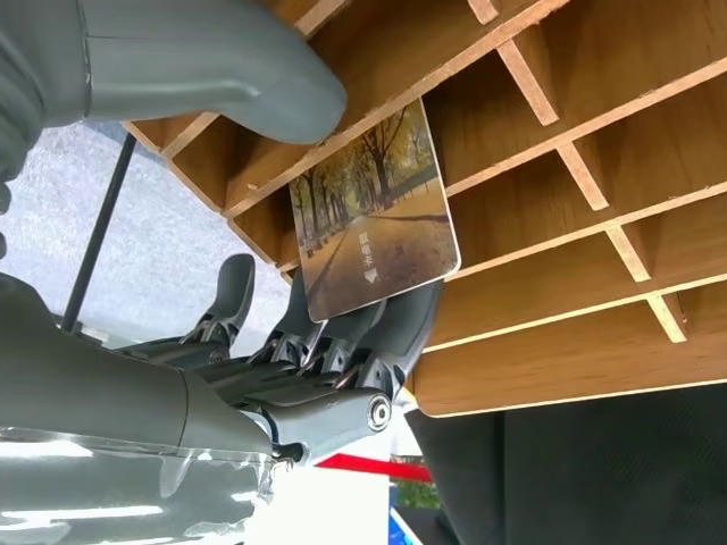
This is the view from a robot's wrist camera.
Next: the card at pixel column 376, row 215 or the spot at pixel column 469, row 384, which is closer to the camera?
card at pixel column 376, row 215
Of the two, the spot at pixel column 269, row 246 and the spot at pixel column 393, row 229, which is closest to the camera?
spot at pixel column 393, row 229
Is the distance from the camera to the spot at pixel column 726, row 259 smaller than the distance from the camera to the spot at pixel column 190, row 170? Yes or no?
Yes.
Depth to the spot at pixel column 454, row 368, please. Answer in centimeters. Number only.
17.7
the depth at the spot at pixel column 403, row 220 (centimeters)? Number only.
12.2
